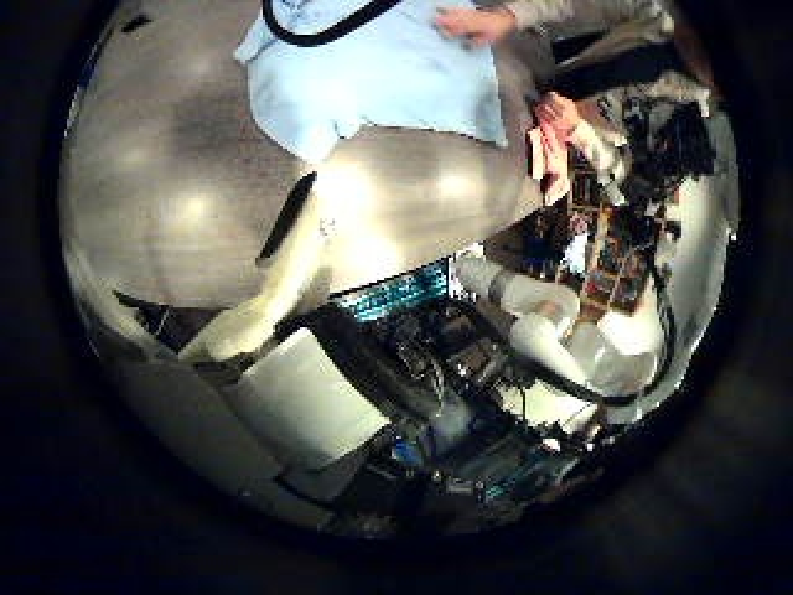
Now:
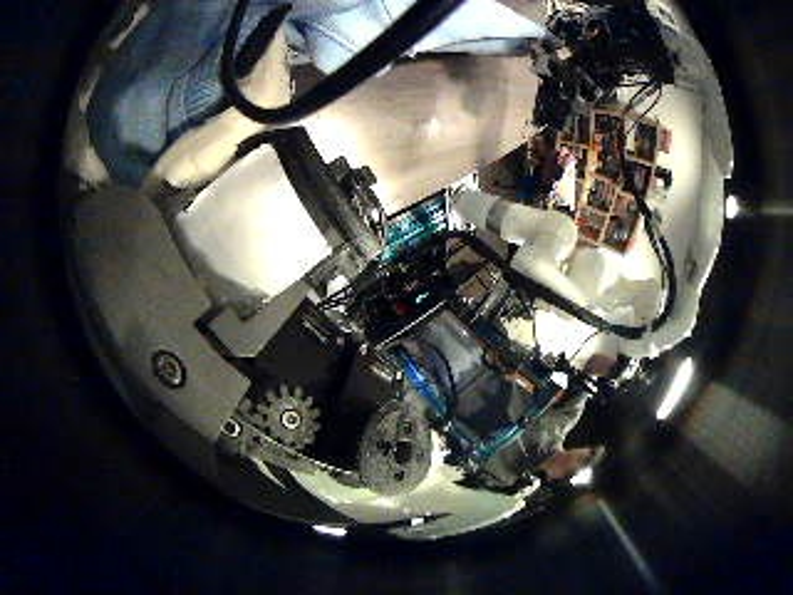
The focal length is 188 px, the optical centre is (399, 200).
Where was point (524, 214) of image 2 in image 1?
[527, 287]
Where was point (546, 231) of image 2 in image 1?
[546, 305]
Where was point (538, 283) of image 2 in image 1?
[536, 362]
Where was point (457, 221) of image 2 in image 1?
[458, 288]
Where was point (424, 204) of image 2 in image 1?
[426, 268]
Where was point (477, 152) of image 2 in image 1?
[483, 223]
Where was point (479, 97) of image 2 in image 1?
[489, 170]
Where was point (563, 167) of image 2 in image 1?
[574, 232]
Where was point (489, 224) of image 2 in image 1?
[491, 295]
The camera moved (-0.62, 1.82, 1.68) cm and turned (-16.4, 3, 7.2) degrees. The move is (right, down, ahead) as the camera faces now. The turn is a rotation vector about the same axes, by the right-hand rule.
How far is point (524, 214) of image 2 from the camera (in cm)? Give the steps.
Same point in image 1: (527, 287)
Lens distortion: too large to triangulate
Estimated depth: about 36.0 cm
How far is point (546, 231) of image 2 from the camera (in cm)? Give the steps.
Same point in image 1: (546, 305)
Lens distortion: too large to triangulate
Estimated depth: about 30.6 cm
